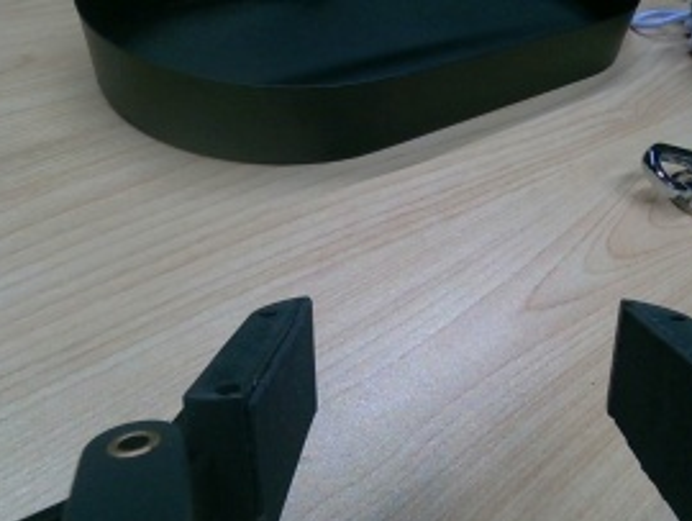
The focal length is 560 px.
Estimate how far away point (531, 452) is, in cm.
14.2
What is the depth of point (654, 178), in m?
0.216
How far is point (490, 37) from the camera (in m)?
0.307
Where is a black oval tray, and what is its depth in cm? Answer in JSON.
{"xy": [347, 85], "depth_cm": 19.5}
